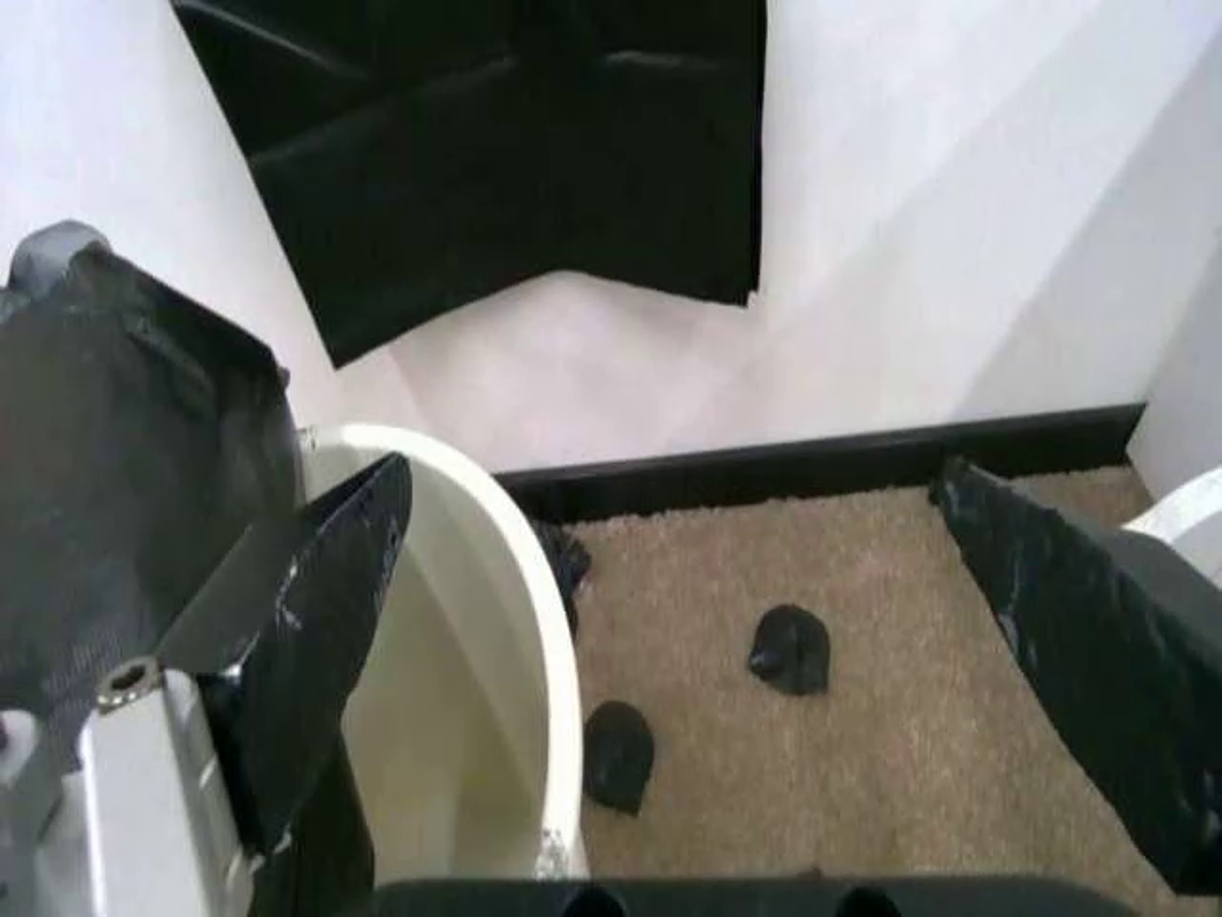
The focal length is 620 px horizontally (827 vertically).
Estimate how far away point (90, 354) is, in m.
0.18
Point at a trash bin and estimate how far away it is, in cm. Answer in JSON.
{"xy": [478, 562], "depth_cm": 28.6}
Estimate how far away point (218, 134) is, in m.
0.40
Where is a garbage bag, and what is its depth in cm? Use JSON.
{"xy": [447, 151], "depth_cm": 37.8}
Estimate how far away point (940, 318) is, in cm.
47.8
